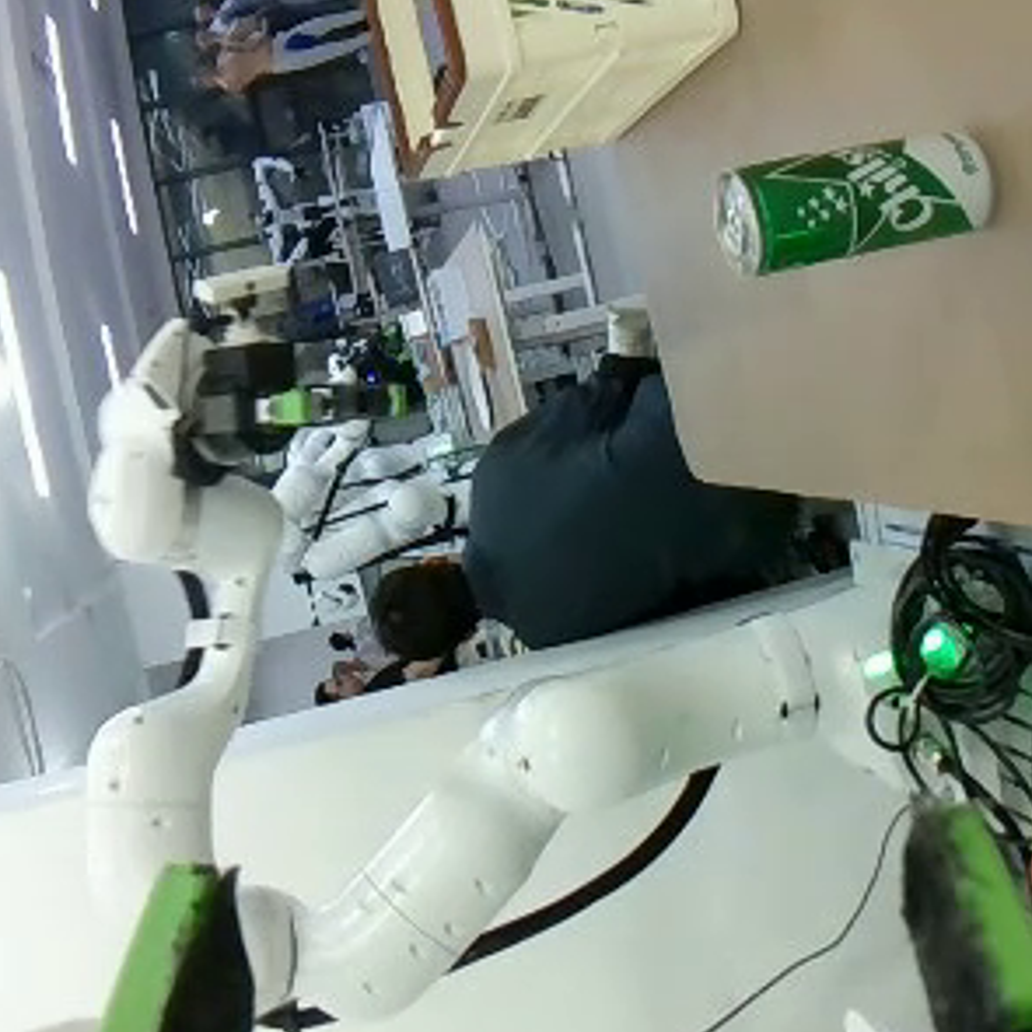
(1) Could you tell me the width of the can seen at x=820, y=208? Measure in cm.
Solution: 5.3
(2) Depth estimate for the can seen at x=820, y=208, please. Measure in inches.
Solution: 22.7
